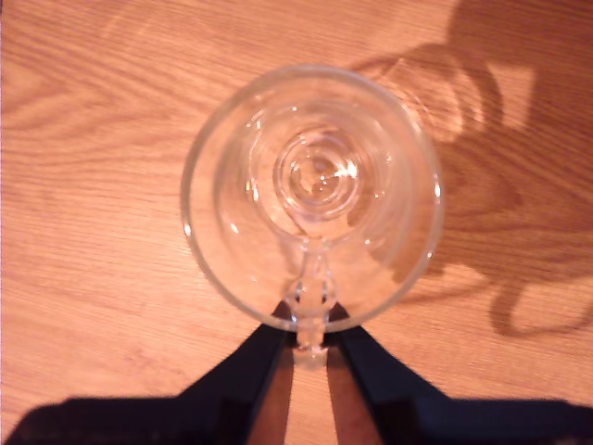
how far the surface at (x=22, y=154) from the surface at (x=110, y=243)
A straight line from the surface at (x=22, y=154) to the surface at (x=110, y=243) would be 2.7 in long.
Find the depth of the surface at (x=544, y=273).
The camera is separated from the surface at (x=544, y=273) by 8.2 in.
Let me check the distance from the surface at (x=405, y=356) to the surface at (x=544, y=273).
The distance of the surface at (x=405, y=356) from the surface at (x=544, y=273) is about 3.2 in.
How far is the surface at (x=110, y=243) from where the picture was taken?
The distance from the camera to the surface at (x=110, y=243) is 9.1 in.
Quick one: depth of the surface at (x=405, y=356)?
The z-distance from the camera to the surface at (x=405, y=356) is 8.8 in.
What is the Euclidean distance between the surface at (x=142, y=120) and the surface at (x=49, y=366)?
The distance of the surface at (x=142, y=120) from the surface at (x=49, y=366) is about 6.1 in.
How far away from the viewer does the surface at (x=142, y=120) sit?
The distance between the lens and the surface at (x=142, y=120) is 8.6 in.
